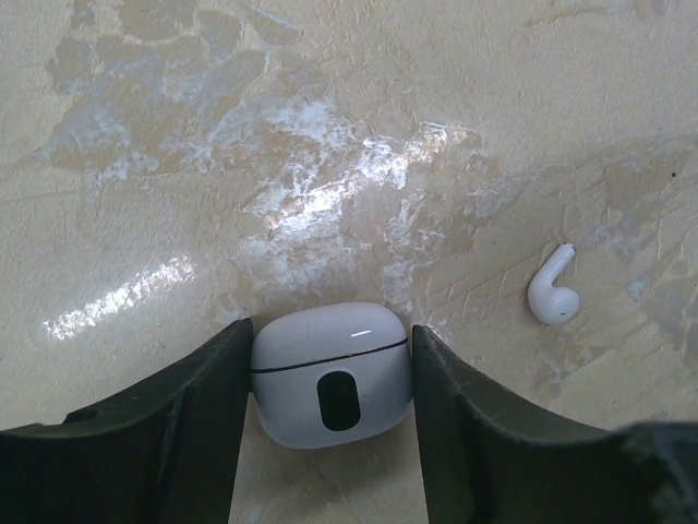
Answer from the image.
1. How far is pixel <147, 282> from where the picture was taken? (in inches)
5.9
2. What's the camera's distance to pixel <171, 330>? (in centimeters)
14.9
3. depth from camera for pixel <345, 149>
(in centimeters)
15.6
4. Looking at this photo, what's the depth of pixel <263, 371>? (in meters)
0.132
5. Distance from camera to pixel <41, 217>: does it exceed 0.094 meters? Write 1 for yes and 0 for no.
1
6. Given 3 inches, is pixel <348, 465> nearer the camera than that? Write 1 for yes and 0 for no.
0
